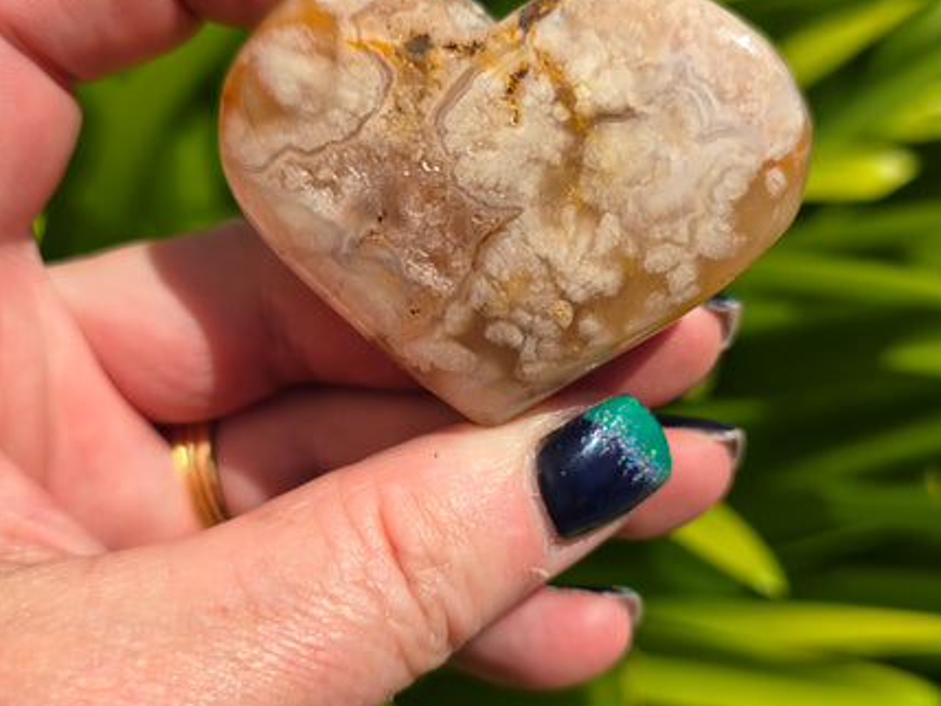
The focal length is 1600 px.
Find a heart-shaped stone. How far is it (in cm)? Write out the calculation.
Location: (512, 169)
Edges: (227, 161), (801, 174)
Span in the image = sqrt((801 - 227)**2 + (174 - 161)**2) = 574 px
Real span ~ 5.5 cm
Distance = focal length * real span / span in the image = 1600 * 5.5 / 574 = 15.3 cm
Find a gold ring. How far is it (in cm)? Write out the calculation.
Location: (200, 470)
Edges: (185, 424), (216, 525)
Span in the image = sqrt((216 - 185)**2 + (525 - 424)**2) = 106 px
Real span ~ 1.3 cm
Distance = focal length * real span / span in the image = 1600 * 1.3 / 106 = 19.6 cm
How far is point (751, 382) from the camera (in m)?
0.233
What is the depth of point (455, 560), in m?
0.149
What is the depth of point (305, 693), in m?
0.142
